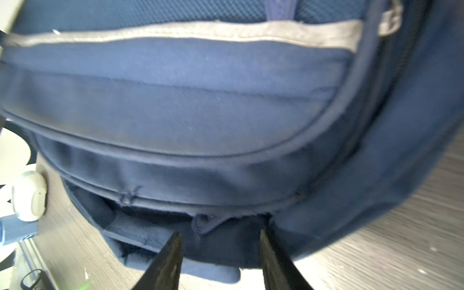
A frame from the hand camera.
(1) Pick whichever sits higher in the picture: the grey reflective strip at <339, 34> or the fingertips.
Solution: The grey reflective strip at <339, 34>.
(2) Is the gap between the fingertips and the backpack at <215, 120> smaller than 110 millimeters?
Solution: Yes.
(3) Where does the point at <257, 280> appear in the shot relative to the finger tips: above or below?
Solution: Below.
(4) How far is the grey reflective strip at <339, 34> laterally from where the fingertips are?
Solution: 0.036 meters to the right.
